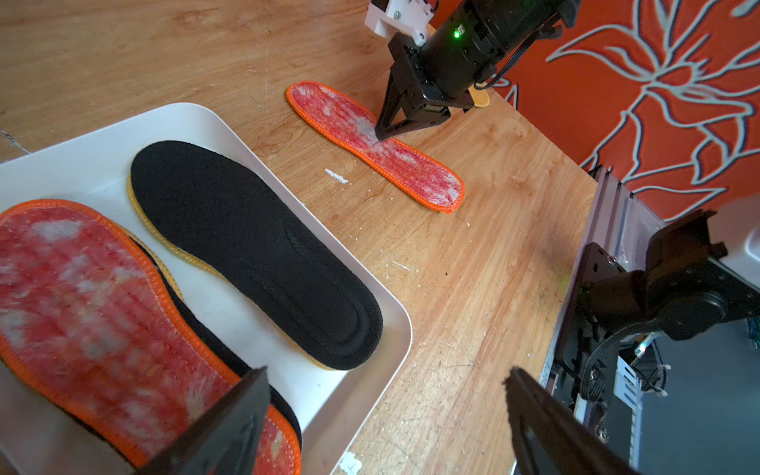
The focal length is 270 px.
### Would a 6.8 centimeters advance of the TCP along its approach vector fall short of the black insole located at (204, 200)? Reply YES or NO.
YES.

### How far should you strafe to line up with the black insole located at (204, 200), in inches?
About 5.6 inches left.

